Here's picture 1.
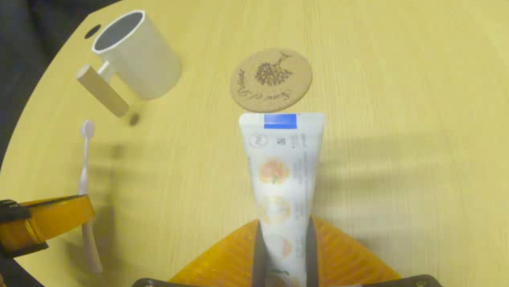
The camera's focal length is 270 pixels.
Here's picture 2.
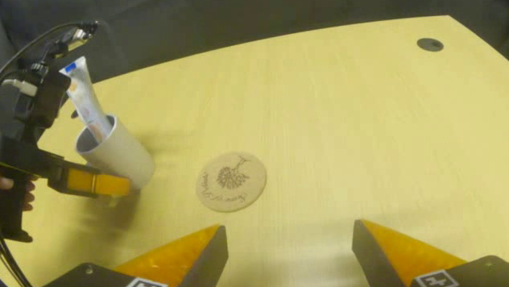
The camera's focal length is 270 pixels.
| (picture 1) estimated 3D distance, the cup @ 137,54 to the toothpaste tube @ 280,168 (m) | 0.23 |
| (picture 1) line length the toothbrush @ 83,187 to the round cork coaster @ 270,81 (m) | 0.24 |
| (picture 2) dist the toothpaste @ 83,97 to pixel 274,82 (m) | 0.31 |
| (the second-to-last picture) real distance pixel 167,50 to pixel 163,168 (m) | 0.16 |
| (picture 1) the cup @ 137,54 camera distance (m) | 0.25 |
